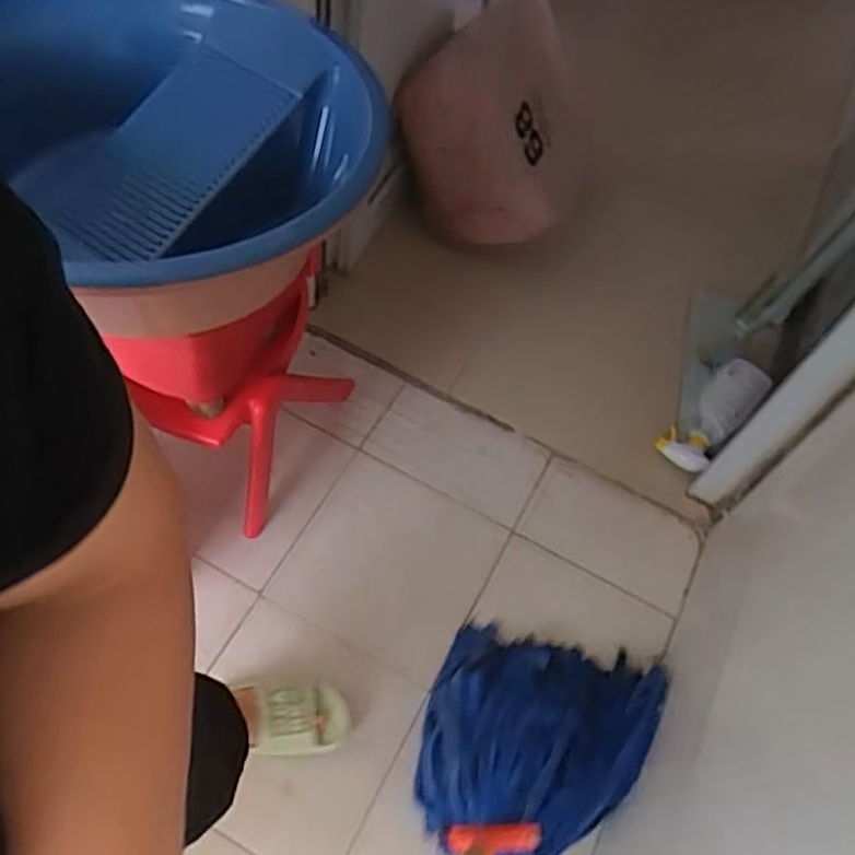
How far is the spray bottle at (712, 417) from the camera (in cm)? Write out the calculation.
Endpoints: (755, 364), (672, 464)
Physical span: about 23.8 cm
Span in the image = sqrt((755 - 672)^2 + (464 - 364)^2) = 130 px
Focal length: about 770 px
Distance from the camera = focal length * physical span / span in the image = 770 * 23.8 / 130 = 141.0 cm
